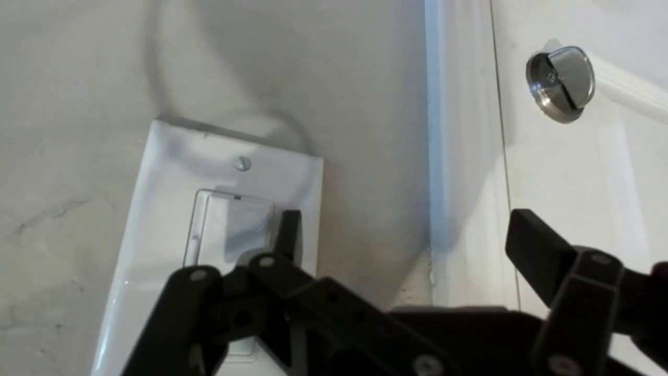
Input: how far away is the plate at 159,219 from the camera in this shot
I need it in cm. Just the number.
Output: 15.3
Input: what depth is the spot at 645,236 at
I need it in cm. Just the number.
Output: 31.6
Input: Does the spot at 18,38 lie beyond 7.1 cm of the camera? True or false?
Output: true
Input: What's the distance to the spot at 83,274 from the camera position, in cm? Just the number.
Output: 14.1
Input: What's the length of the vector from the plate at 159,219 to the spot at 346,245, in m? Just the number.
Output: 0.085
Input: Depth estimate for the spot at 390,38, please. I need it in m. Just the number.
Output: 0.237
